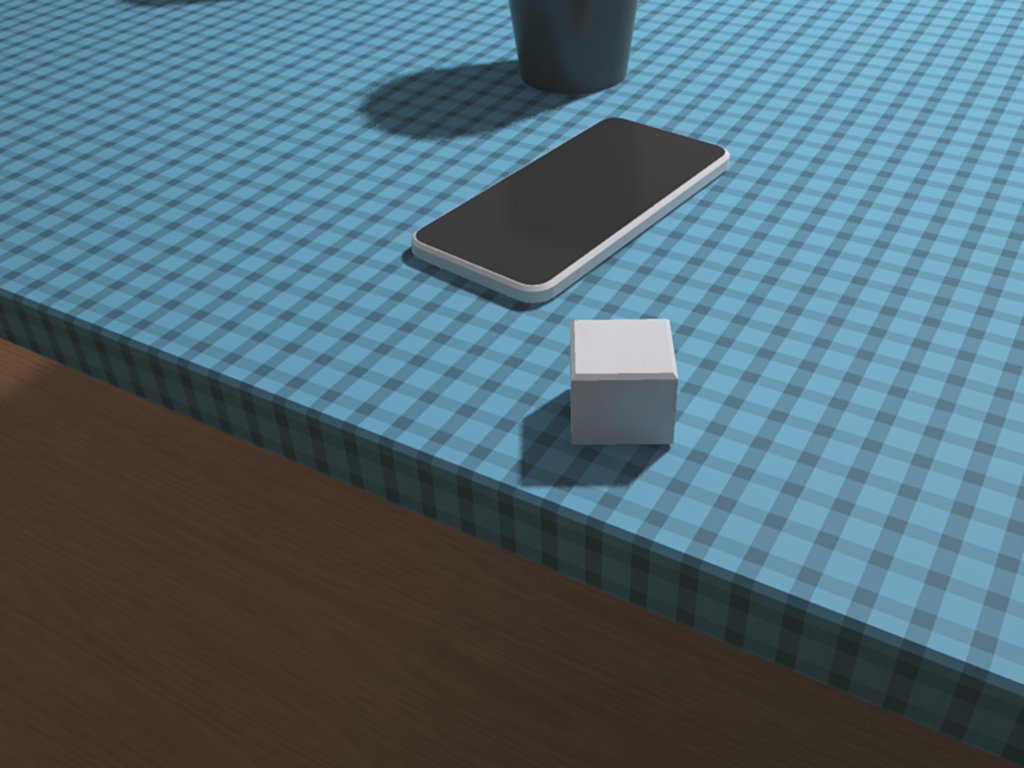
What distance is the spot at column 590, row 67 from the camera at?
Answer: 53.5 cm.
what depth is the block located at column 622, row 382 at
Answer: 31.0 cm.
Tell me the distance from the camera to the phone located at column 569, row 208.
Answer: 43.2 cm.
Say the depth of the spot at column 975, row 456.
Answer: 31.6 cm.
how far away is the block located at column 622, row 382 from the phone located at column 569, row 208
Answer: 14.2 cm.
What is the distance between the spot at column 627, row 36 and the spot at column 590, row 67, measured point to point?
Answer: 2.6 cm.
